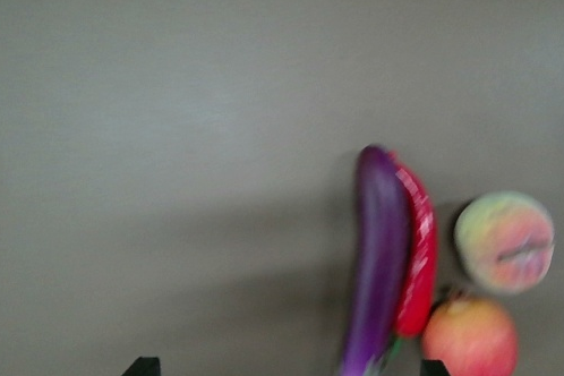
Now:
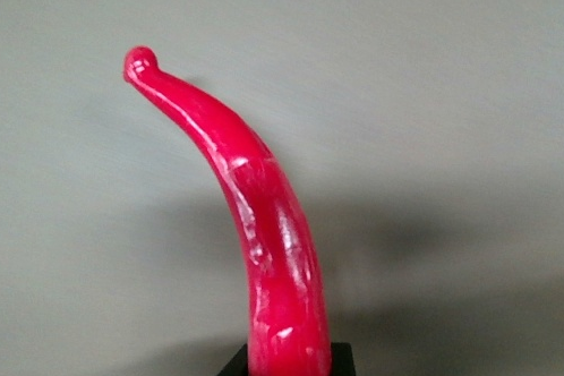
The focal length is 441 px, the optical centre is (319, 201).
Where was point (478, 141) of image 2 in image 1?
[410, 155]
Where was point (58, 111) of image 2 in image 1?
[217, 134]
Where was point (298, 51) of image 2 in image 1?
[329, 111]
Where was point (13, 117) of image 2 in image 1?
[196, 136]
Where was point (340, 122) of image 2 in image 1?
[347, 145]
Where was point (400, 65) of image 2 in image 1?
[376, 119]
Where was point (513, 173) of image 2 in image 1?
[425, 171]
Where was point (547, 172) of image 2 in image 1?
[441, 171]
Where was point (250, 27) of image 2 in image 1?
[308, 99]
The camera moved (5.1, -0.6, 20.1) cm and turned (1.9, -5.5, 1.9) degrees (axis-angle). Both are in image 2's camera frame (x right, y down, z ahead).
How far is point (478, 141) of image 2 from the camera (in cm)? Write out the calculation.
Match in image 1: (410, 155)
Lens distortion: small
Without the rotation = (410, 155) rotated by (-1.9, 5.5, -1.9) degrees = (453, 165)
Shift in x = 453 − 478 = -25 px
Pixels from centre = 453 − 319 = 134 px
Depth = (focal length × move right − pixels from centre × move ahead) / shift = (441 × 5.1 − 134 × 20.1) / (-25) = (2249.1 − 2693.4) / (-25) = -444.3 / (-25) = 17.8 cm
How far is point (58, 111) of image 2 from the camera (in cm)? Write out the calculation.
Match in image 1: (217, 134)
Lens distortion: small
Without the rotation = (217, 134) rotated by (-1.9, 5.5, -1.9) degrees = (259, 153)
Shift in x = 259 − 58 = 201 px
Pixels from centre = 259 − 319 = -60 px
Depth = (focal length × move right − pixels from centre × move ahead) / shift = (441 × 5.1 − (-60) × 20.1) / 201 = (2249.1 − (-1206)) / 201 = 3455.1 / 201 = 17.2 cm
